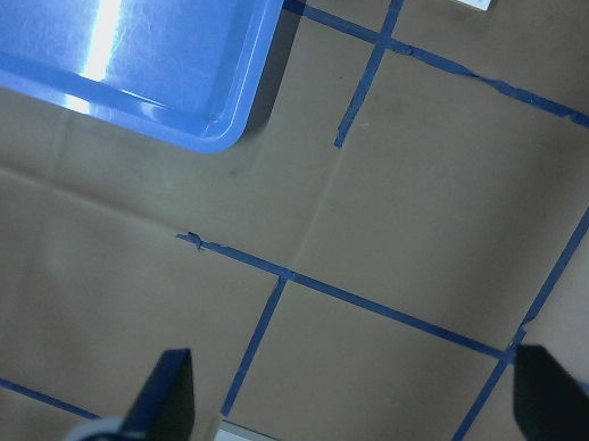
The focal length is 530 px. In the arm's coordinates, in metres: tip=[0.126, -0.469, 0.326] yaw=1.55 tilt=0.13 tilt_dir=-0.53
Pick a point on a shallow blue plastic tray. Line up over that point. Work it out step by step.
Shallow blue plastic tray: at (123, 9)
Where the gripper would land: (348, 155)
Gap right in the picture ≈ -0.196 m
Gap up in the picture ≈ 0.133 m
Picture right, in the arm's axes = (cos(yaw), sin(yaw)) = (cos(1.55), sin(1.55)) = (0.021, 1.000)
Picture up, in the arm's axes = (-sin(yaw), cos(yaw)) = (-1.000, 0.021)
Move = gap right · picture right + gap up · picture up = -0.196 · (0.021, 1.000) + 0.133 · (-1.000, 0.021) = (-0.137, -0.193) m
New position = tip + move = (0.126, -0.469) + (-0.137, -0.193) = (-0.011, -0.662) m
Distance to move = √((-0.137)² + (-0.193)²) = 0.237 m
Lined up before the move (within 0.02 m)? 0.237 ≥ 0.02, so no
